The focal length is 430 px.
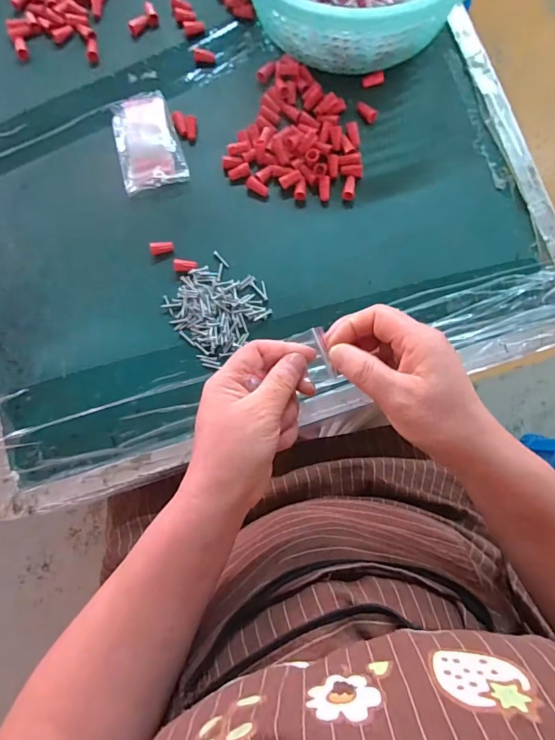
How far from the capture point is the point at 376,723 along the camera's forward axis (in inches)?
6.74

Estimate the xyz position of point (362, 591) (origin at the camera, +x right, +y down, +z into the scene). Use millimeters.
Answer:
(57, 147, 288)

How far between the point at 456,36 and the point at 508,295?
0.289m

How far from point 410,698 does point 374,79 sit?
1.714 feet

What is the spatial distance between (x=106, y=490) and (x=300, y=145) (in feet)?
1.284

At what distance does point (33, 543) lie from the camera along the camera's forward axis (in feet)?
3.783

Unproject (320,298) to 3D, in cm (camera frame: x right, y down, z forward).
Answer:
(4.3, -7.1, 42.7)

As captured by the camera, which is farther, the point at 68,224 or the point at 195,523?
the point at 68,224

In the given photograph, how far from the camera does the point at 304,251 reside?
17.35 inches

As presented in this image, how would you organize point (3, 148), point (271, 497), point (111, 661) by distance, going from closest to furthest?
point (111, 661), point (271, 497), point (3, 148)

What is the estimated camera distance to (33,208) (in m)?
0.455

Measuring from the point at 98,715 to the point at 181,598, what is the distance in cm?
7.1

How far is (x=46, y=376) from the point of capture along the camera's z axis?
43.0 centimetres

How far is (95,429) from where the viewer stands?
0.420m

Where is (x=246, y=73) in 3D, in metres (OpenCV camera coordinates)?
(-0.034, -0.325, 0.474)

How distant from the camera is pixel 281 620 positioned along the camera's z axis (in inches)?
11.13

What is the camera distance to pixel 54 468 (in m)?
0.418

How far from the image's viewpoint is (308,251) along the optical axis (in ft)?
1.445

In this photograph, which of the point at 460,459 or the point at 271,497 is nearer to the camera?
the point at 460,459

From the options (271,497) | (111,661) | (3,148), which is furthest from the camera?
(3,148)

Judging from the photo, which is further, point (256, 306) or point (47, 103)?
point (47, 103)

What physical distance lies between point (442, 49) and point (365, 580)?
53.1 centimetres

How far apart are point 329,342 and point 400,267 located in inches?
6.73
